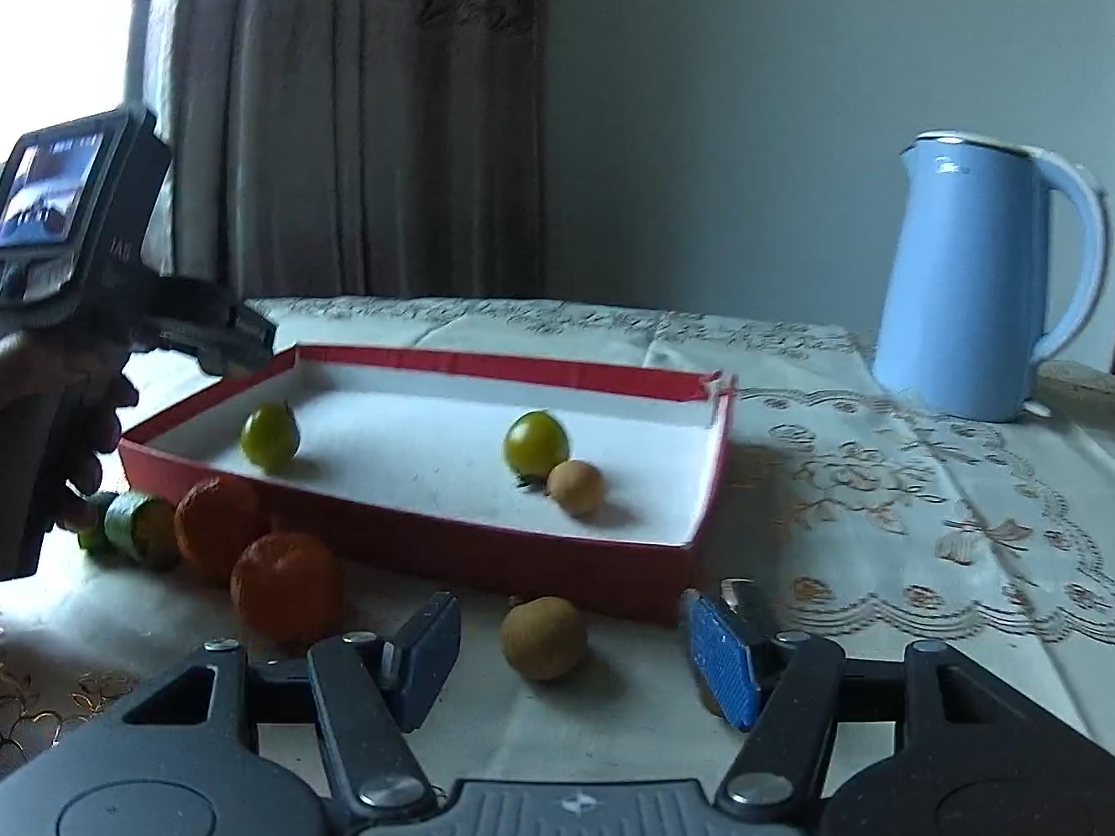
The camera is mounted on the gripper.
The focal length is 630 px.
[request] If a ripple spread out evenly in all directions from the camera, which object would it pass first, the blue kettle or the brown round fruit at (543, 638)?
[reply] the brown round fruit
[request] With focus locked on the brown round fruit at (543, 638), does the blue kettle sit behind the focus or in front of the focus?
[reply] behind the focus
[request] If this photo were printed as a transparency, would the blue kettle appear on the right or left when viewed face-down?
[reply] left
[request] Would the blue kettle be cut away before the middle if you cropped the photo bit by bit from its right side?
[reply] yes
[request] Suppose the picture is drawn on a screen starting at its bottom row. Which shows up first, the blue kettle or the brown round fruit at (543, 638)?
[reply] the brown round fruit
